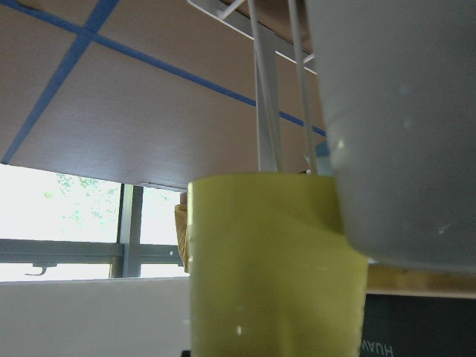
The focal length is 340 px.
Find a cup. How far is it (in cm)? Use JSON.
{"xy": [278, 278], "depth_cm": 8.7}
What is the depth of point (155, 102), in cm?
35.0
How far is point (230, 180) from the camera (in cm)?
9.2
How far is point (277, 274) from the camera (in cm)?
8.7
